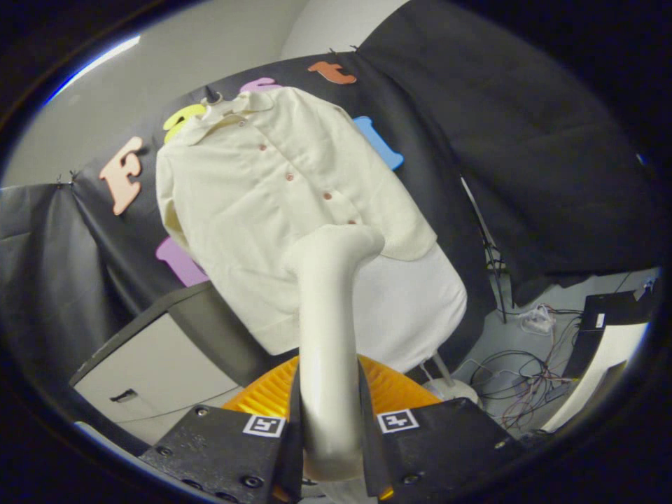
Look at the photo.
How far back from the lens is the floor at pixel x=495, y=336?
Roughly 99.2 cm.
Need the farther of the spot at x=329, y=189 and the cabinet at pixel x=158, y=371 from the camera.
The spot at x=329, y=189 is more distant.
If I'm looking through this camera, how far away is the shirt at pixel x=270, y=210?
The camera is 38.4 cm from the shirt at pixel x=270, y=210.
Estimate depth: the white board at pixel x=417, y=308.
Roughly 39.1 cm from the viewpoint.
